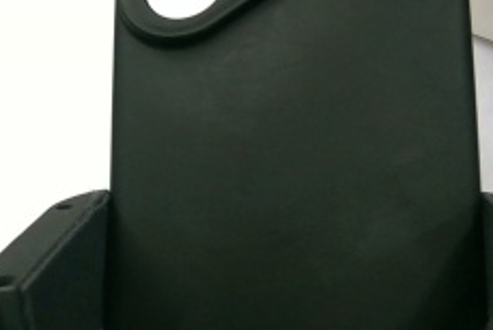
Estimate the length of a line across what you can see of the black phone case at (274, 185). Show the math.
Real span ≈ 7.0 cm
Edges: (113, 185), (479, 185)
Apparent span = 479 - 113 = 366 px
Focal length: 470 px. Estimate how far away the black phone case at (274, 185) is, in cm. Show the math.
Depth = focal length × real span / apparent span = 470 × 7.0 / 366 = 9.0 cm
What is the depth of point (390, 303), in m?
0.087
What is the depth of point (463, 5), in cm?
9.1
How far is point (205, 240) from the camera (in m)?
0.088
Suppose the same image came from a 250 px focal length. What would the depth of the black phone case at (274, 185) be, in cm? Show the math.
Depth = focal length × real span / apparent span = 250 × 7.0 / 366 = 4.8 cm
